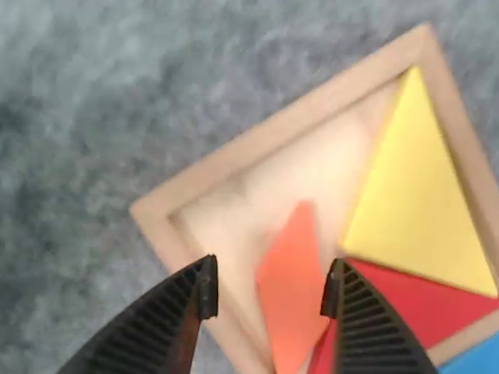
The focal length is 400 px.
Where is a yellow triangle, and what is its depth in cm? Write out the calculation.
Location: (420, 190)
Opposite edges: (349, 220), (459, 180)
Span in the image = √((459 − 349)² + (220 − 180)²) = 117 px
True span ≈ 4.4 cm
Depth = focal length × true span / span in the image = 400 × 4.4 / 117 = 15.0 cm
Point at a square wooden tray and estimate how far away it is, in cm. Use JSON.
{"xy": [249, 151], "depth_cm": 14.4}
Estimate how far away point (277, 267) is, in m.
0.157
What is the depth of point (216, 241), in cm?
15.5
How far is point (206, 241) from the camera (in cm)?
15.5
